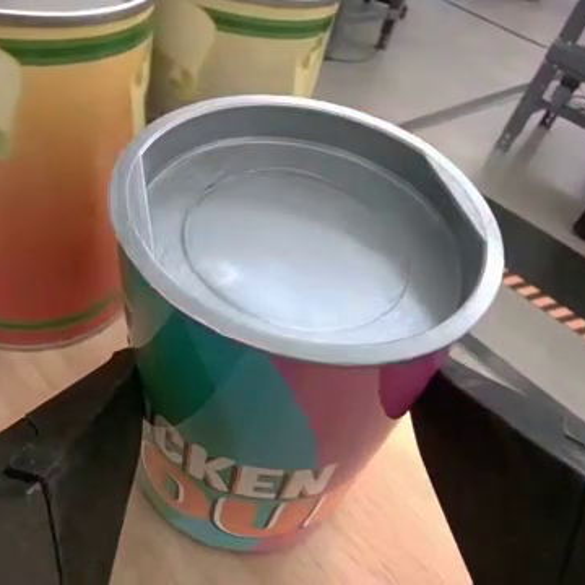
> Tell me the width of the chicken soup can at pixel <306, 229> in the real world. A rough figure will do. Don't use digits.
Fifty-eight millimetres.
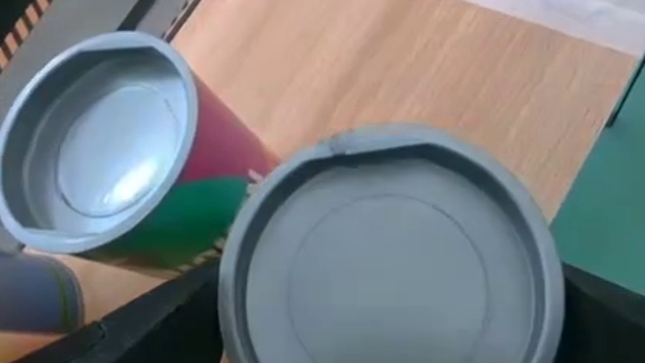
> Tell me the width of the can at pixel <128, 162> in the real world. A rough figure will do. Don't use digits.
Seventy-one millimetres.
